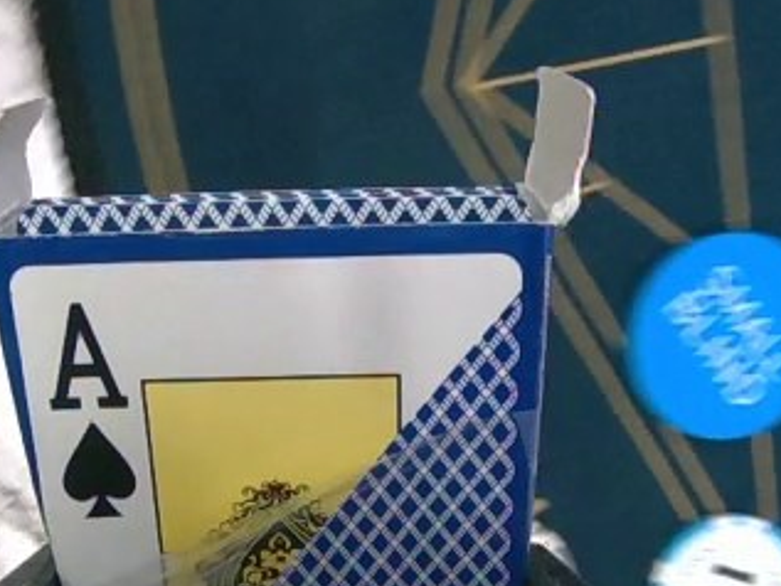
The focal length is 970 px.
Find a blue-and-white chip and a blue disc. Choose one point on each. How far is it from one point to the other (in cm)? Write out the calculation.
Blue-and-white chip: at (728, 582), depth ≈ 25.0 cm
Blue disc: at (735, 316), depth ≈ 23.1 cm
Difference across the image ≈ 6.7 cm
Depth difference = 25.0 - 23.1 = 1.9 cm
Total distance = sqrt(difference across the image^2 + depth difference^2) = sqrt(6.7^2 + 1.9^2) = 7.0 cm
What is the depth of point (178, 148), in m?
0.215
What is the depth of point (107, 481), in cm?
12.0
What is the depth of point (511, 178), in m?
0.224
